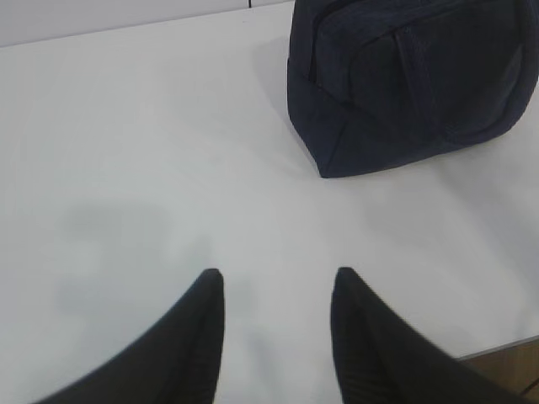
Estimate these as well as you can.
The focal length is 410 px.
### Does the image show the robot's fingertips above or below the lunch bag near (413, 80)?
Below.

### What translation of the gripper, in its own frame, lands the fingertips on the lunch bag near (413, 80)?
10.6 centimeters to the right, 3.5 centimeters up, 22.7 centimeters forward.

